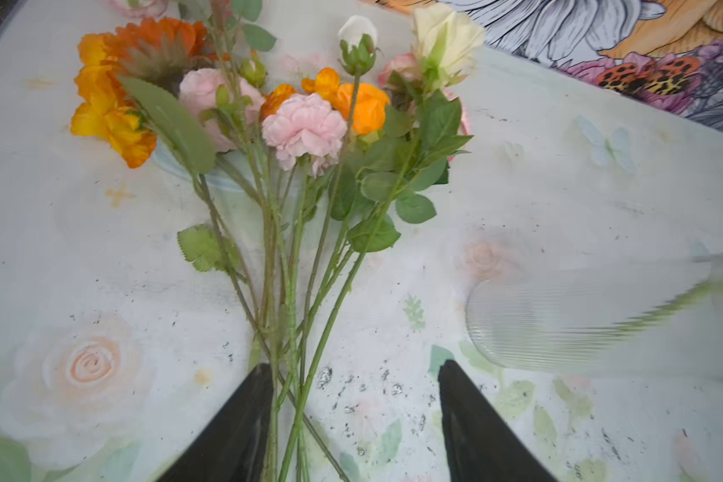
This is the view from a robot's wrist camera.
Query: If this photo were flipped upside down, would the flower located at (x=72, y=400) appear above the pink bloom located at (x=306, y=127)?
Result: yes
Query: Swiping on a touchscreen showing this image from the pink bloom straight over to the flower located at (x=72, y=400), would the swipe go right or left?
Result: left
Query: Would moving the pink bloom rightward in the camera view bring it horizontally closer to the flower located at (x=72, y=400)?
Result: no
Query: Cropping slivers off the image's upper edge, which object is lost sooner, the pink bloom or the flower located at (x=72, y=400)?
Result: the pink bloom
